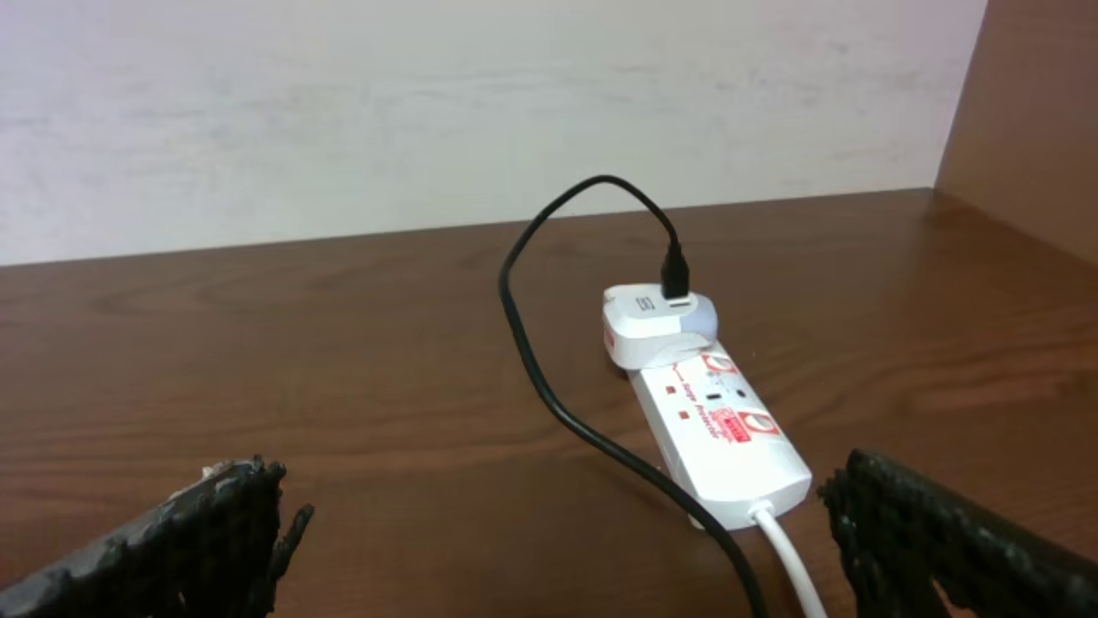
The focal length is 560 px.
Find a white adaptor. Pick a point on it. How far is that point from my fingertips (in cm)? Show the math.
Where the fingertips would meet: at (542, 511), depth ≈ 9.5 cm
White adaptor: at (733, 462), depth ≈ 28.1 cm
Forward = object depth - fingertip depth = 28.1 - 9.5 = 18.6 cm
Right of the fingertips ≈ 9.6 cm
Down from the fingertips ≈ 4.4 cm
Distance = √(forward² + right² + down²) = √(18.6² + 9.6² + 4.4²) = 21.4 cm
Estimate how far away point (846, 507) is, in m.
0.086
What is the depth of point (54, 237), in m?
0.569
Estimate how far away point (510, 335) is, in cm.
43.2
